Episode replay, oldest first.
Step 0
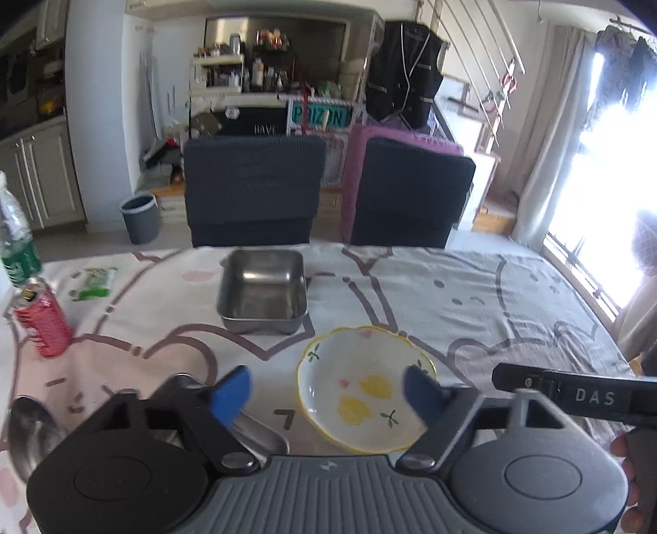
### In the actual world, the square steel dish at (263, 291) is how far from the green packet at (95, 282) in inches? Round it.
11 in

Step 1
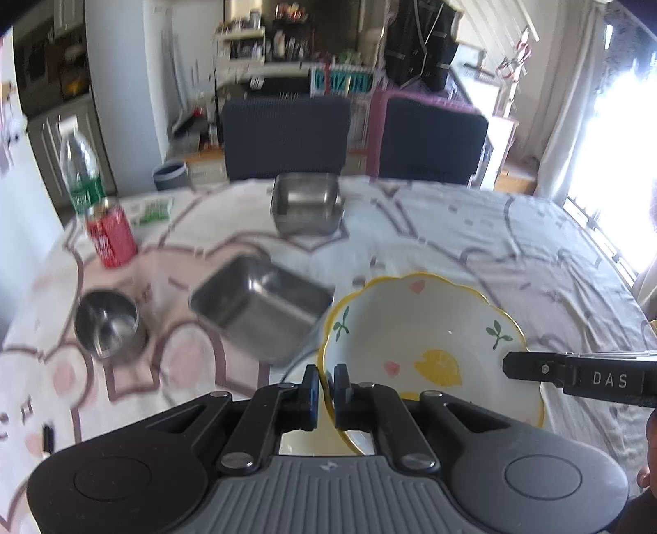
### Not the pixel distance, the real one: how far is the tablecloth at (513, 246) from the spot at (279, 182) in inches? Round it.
17 in

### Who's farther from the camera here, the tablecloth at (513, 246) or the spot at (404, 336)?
the tablecloth at (513, 246)

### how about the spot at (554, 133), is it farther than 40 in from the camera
yes

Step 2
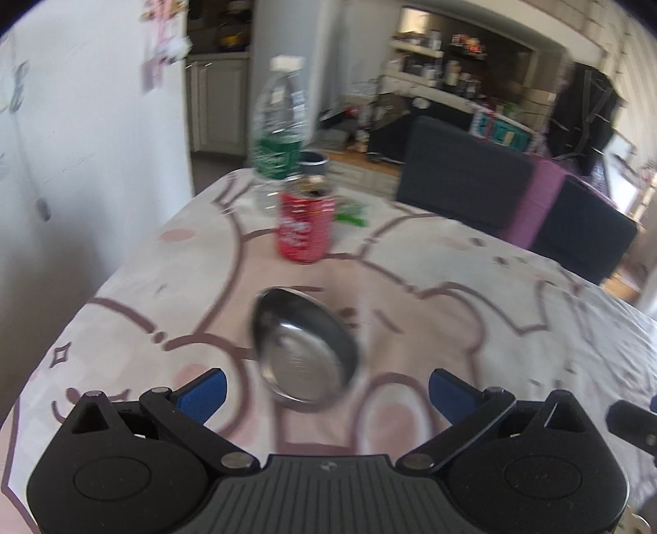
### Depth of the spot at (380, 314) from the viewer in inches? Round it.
13 in

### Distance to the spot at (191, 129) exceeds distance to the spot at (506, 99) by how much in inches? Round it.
17 in

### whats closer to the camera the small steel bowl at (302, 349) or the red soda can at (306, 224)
the small steel bowl

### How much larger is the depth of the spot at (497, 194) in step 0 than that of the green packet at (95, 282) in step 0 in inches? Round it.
89 in

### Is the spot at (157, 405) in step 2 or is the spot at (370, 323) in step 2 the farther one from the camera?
the spot at (370, 323) in step 2

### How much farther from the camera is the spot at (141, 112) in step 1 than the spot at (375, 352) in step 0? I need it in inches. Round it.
43 in

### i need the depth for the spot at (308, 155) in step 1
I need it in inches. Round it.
35 in

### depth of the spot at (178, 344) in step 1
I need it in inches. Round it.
12 in

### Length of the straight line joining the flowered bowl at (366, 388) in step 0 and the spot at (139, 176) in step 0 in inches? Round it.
85 in

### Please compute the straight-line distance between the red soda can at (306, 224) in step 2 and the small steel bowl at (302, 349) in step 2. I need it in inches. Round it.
6 in

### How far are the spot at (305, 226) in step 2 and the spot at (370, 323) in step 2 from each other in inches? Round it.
5 in

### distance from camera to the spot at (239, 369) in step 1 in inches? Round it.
12 in

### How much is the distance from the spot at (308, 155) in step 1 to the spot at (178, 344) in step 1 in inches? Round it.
30 in

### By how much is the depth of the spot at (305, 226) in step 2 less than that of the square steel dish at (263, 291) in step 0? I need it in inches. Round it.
4 in

